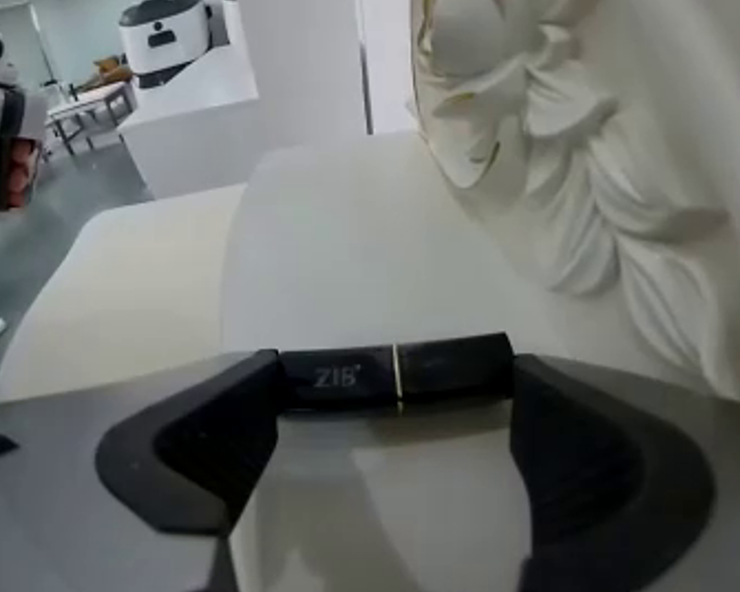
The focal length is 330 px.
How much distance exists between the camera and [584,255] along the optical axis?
0.09m

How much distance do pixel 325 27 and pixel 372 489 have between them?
748 mm

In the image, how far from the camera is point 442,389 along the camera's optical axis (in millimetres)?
99

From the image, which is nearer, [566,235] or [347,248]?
[566,235]

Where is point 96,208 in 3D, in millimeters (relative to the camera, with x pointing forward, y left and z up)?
(2064, 2070, 518)

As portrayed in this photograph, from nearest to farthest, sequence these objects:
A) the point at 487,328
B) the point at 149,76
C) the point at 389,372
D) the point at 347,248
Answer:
the point at 389,372
the point at 487,328
the point at 347,248
the point at 149,76

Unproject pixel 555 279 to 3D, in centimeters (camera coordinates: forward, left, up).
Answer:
(11.0, -6.5, 0.3)

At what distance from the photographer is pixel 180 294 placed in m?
0.29

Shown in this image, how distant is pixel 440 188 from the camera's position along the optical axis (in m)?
0.19

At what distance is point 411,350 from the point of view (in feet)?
0.35

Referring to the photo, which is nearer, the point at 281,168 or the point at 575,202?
the point at 575,202

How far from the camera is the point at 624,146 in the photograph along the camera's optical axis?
0.204 feet

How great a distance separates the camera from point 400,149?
23.1 centimetres

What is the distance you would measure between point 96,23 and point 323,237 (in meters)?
5.25

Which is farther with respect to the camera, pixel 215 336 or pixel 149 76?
pixel 149 76

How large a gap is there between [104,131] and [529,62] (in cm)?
424.3

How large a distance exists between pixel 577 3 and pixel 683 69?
44 millimetres

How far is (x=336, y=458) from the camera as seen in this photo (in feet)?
0.36

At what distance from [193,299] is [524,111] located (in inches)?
11.34

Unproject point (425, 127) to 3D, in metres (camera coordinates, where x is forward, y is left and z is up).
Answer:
(0.185, -0.034, 0.103)

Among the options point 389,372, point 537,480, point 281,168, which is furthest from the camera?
point 281,168

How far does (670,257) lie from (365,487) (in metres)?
0.10

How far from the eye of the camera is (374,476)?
106 millimetres
